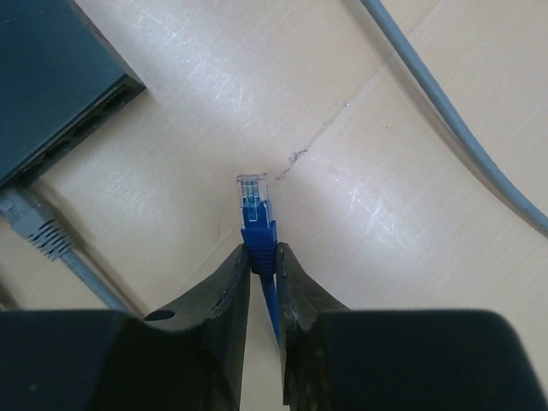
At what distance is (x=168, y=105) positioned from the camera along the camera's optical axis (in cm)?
15.1

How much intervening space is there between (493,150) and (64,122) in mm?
194

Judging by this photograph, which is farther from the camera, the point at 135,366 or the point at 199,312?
the point at 199,312

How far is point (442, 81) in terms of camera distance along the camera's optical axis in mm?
162

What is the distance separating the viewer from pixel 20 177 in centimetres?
13.8

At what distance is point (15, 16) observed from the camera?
0.12 meters

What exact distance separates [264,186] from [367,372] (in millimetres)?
101

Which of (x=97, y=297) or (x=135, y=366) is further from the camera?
(x=97, y=297)

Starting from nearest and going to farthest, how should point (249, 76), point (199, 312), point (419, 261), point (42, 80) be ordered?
point (199, 312)
point (42, 80)
point (249, 76)
point (419, 261)

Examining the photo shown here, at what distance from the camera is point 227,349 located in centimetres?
7.6

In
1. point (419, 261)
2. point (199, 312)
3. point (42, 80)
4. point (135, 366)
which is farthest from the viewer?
point (419, 261)

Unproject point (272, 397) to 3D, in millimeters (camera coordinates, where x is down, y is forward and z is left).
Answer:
(99, 175, 1)

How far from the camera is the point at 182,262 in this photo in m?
0.16

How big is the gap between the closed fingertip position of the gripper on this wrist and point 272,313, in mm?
31

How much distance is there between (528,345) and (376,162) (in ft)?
0.45

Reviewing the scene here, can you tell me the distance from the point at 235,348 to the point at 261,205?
0.183 ft

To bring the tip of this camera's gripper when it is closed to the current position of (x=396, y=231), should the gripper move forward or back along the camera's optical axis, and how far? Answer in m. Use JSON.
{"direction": "forward", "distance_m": 0.020}

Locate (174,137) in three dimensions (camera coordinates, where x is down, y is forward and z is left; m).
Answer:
(-0.032, 0.153, 0.046)

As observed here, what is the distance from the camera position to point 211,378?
0.06 metres

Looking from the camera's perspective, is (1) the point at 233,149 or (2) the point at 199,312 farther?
(1) the point at 233,149

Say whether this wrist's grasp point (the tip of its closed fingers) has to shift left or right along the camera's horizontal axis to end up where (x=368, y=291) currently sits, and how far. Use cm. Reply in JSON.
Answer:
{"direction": "right", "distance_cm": 5.3}

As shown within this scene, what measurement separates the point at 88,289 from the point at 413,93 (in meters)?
0.18

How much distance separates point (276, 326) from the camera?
0.16 meters

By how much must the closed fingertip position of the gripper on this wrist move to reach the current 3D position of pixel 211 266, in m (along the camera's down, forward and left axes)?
(0.009, 0.013, 0.025)

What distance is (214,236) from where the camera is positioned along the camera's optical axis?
6.33 inches

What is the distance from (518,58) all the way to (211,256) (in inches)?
7.02

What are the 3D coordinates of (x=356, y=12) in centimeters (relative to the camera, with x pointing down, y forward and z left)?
(-9.0, 15.3, -3.7)
